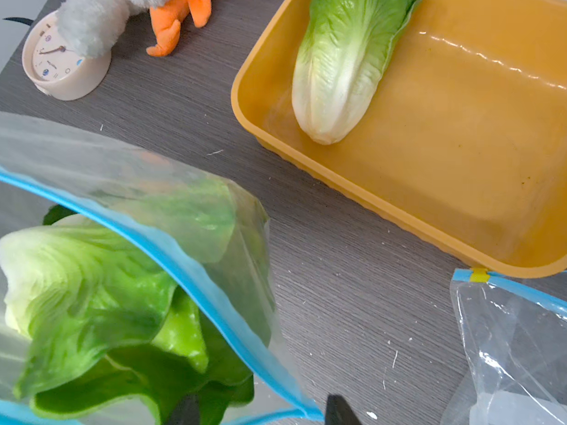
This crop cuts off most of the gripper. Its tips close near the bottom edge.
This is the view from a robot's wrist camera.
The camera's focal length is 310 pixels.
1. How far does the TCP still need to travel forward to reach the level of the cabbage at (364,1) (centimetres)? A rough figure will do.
Approx. 28 cm.
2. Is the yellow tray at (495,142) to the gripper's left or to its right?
The answer is right.
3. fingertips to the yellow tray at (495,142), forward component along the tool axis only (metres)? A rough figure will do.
0.27 m forward.
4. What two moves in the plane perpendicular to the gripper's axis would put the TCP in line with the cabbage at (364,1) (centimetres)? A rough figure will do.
The sideways and vertical offset from the gripper's axis to the cabbage at (364,1) is 8 cm right and 14 cm up.
